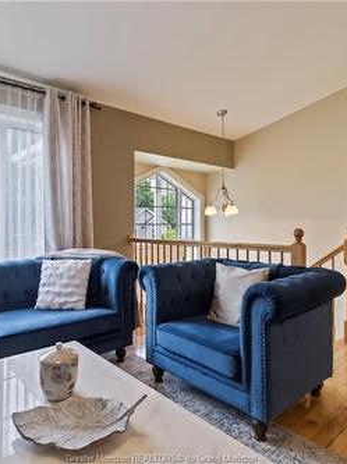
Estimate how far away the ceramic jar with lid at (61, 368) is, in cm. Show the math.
Opposite edges: (58, 342), (58, 401)
Real span ≈ 22.1 cm
Apparent span = 401 − 342 = 59 px
Focal length ≈ 350 px
Distance = focal length × real span / apparent span = 350 × 22.1 / 59 = 131.1 cm
